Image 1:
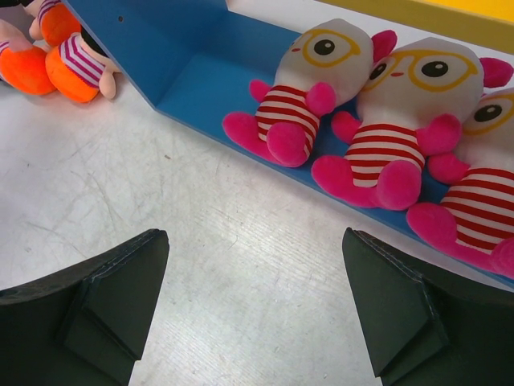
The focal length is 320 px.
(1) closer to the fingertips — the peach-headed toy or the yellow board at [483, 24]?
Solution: the yellow board
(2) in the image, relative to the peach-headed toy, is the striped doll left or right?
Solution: right
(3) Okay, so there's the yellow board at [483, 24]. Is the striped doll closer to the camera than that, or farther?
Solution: farther
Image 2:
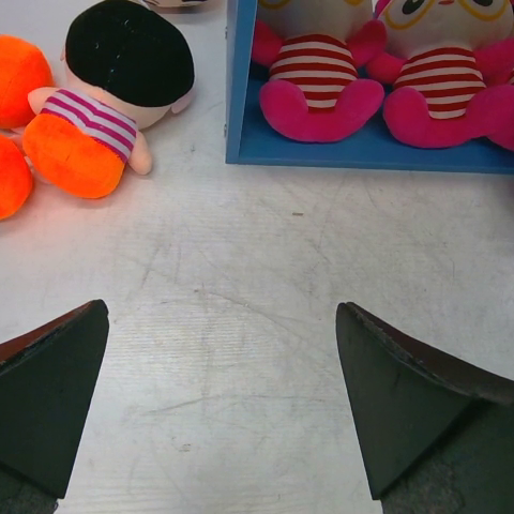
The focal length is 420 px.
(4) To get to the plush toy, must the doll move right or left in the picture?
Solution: left
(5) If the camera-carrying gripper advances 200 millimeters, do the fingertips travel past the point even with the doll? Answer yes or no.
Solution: no
